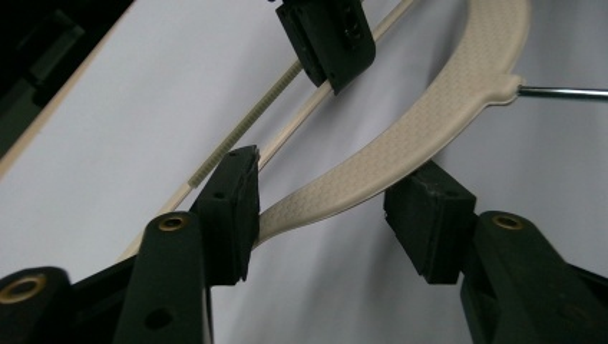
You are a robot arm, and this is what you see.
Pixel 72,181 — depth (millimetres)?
Its depth is about 274 mm.
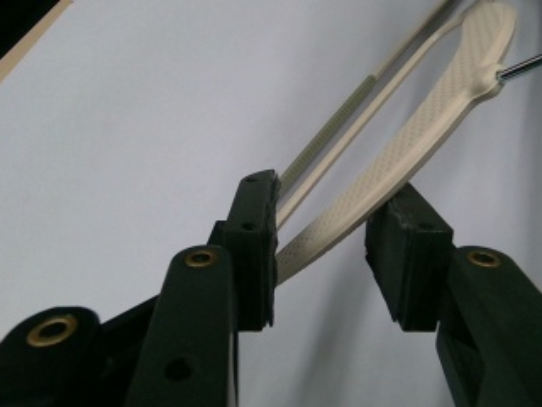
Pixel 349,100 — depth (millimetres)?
Its depth is about 220 mm.
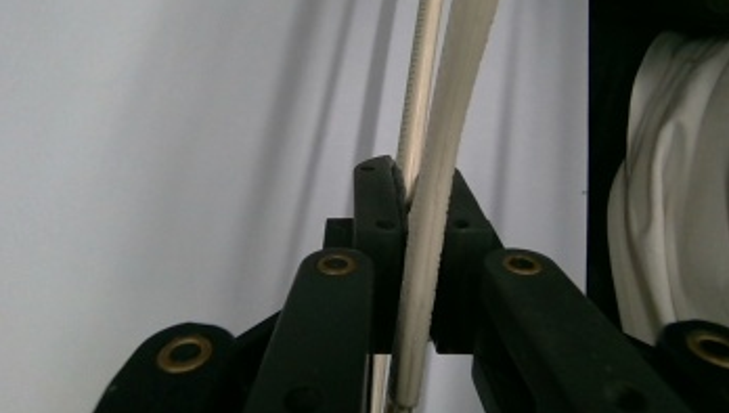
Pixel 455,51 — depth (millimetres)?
Its depth is about 62 mm.
